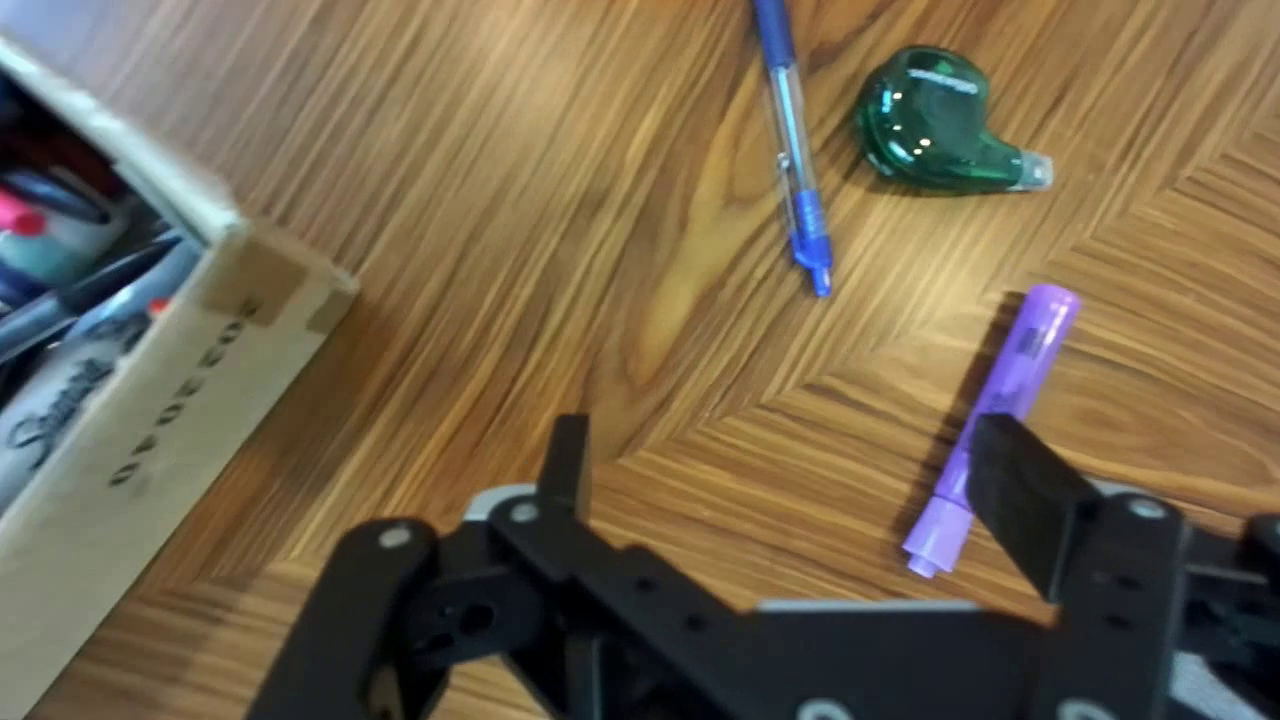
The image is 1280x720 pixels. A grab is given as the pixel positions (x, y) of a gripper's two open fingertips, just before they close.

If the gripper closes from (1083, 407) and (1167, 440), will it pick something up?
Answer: No

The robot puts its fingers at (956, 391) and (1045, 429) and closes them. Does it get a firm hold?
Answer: No

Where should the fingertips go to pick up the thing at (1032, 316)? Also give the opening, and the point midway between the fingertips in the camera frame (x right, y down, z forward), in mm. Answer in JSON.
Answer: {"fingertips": [[982, 324], [1068, 367]], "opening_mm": 41, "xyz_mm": [151, -8, 290]}

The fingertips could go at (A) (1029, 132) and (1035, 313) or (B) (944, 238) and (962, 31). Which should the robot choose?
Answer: B

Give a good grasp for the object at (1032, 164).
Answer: [[952, 222], [954, 38]]

